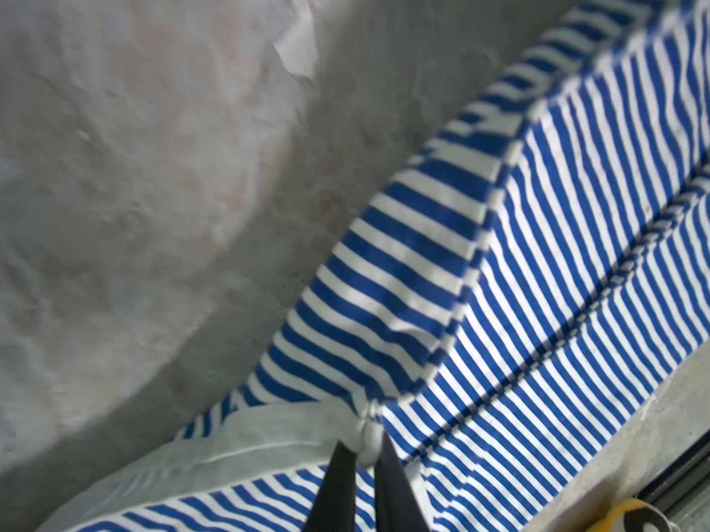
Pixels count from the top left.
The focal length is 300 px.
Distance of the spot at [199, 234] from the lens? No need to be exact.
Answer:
13 cm
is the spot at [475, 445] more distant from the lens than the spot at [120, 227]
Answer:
yes
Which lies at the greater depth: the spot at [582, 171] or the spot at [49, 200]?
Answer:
the spot at [582, 171]
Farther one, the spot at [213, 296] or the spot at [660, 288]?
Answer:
the spot at [660, 288]
